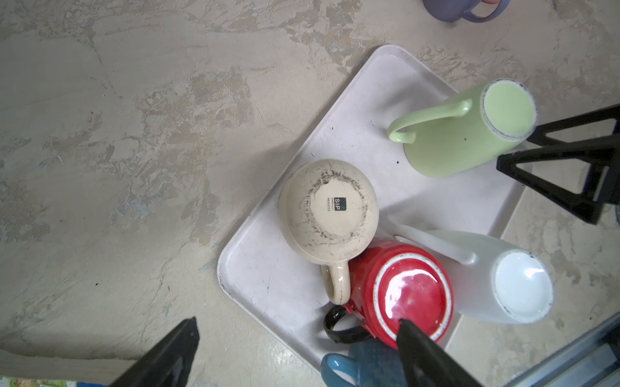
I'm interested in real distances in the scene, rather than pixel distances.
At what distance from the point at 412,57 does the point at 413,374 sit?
0.348 m

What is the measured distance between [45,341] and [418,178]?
46.5cm

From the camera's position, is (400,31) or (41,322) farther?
(400,31)

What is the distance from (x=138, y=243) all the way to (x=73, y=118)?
17.1cm

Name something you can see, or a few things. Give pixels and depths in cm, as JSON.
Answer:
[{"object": "beige mug", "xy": [328, 211], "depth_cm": 18.4}]

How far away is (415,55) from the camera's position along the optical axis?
0.326 m

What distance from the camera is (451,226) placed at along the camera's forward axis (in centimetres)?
28.4

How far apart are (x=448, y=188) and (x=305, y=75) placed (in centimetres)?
24.3

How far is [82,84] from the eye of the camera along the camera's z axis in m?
0.278

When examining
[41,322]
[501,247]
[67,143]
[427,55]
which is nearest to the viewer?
[501,247]

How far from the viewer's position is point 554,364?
0.269 metres

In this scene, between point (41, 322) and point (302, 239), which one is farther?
point (41, 322)

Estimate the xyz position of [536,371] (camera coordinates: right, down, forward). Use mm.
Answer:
(294, 212, 266)

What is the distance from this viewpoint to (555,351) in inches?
10.71

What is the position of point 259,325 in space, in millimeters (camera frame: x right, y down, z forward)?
(-43, 149, 249)

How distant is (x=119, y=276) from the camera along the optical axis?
0.246 m

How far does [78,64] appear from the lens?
0.282m

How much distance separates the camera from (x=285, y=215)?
0.652 ft
